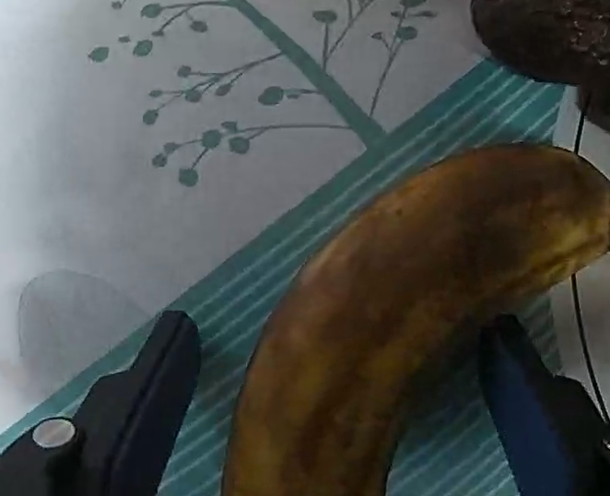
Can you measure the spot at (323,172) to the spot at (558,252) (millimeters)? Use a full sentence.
The straight-line distance between the spot at (323,172) and the spot at (558,252) is 57 millimetres.
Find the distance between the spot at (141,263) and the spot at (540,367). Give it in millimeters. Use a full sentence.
The real-world distance between the spot at (141,263) and the spot at (540,367) is approximately 90 millimetres.
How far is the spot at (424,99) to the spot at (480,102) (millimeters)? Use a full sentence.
The 3D distance between the spot at (424,99) and the spot at (480,102) comes to 15 millimetres.
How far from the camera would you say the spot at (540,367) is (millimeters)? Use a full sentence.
Measured from the camera, the spot at (540,367) is 93 millimetres away.
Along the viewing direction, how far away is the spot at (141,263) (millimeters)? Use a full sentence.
The camera is separated from the spot at (141,263) by 131 millimetres.
